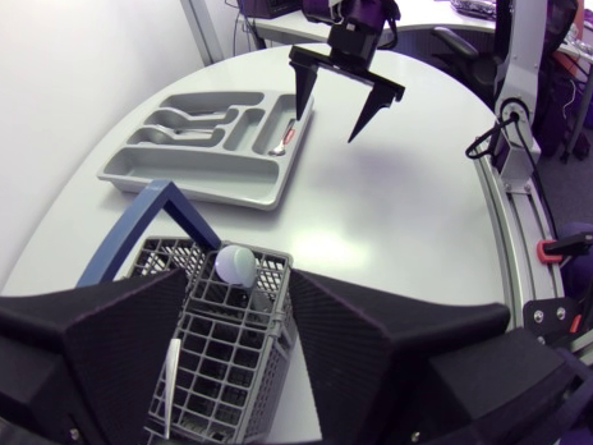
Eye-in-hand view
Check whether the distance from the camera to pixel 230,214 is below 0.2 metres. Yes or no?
No

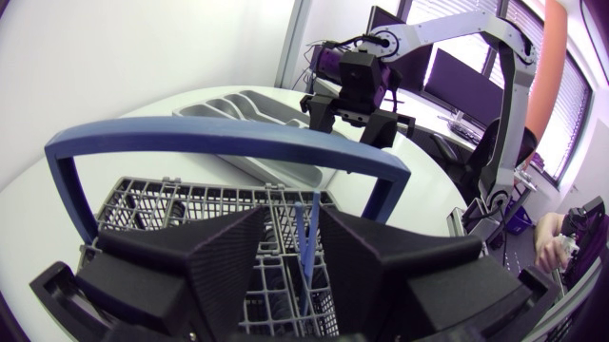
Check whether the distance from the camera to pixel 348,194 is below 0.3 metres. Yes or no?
No

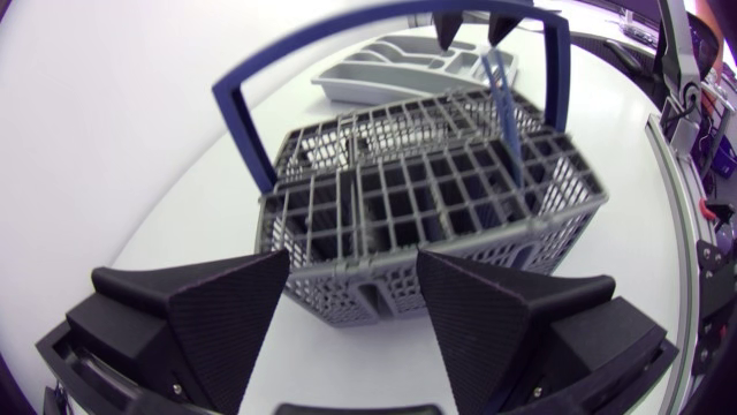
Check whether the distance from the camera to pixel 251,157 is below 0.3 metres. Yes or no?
Yes

